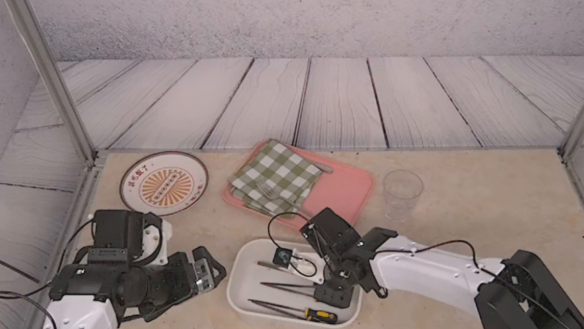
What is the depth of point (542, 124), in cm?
122.1
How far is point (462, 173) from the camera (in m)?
1.198
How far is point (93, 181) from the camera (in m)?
1.216
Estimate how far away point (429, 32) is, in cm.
103.8
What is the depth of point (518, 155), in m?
1.239
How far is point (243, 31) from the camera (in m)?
1.035
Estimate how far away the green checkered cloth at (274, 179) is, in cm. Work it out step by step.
Real size ≈ 17.9 cm
Opposite edges: (242, 161), (306, 197)
Size in pixels = √((306 - 242)² + (197 - 161)²) = 73 px
Focal length ≈ 510 px
Depth = focal length · real size / size in pixels = 510 · 17.9 / 73 = 125.1 cm
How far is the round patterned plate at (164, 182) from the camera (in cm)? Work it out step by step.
Real size ≈ 20.3 cm
Opposite edges: (120, 186), (209, 178)
Size in pixels = √((209 - 120)² + (186 - 178)²) = 89 px
Depth = focal length · real size / size in pixels = 510 · 20.3 / 89 = 116.3 cm
